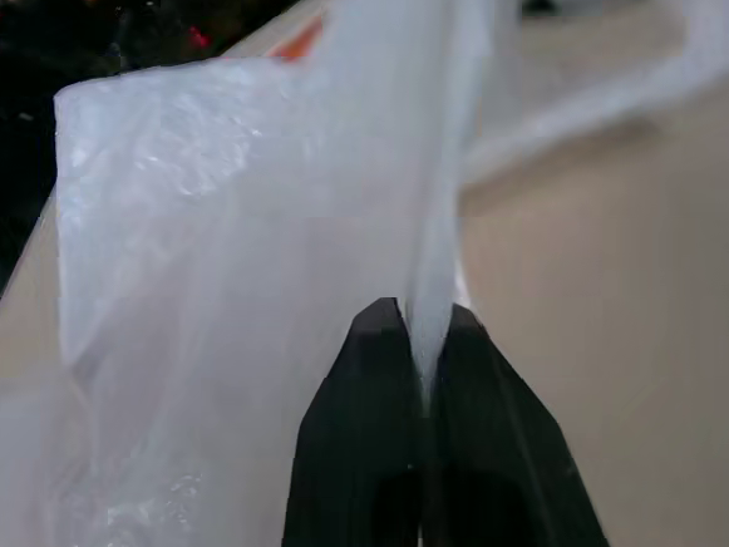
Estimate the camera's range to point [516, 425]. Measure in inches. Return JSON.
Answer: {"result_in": 2.4}
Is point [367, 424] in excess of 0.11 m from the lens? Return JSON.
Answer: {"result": false}
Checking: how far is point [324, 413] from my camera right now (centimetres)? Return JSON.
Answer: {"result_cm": 6.5}
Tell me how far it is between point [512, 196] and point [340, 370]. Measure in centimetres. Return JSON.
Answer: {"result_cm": 15.0}
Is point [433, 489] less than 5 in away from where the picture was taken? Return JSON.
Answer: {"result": true}
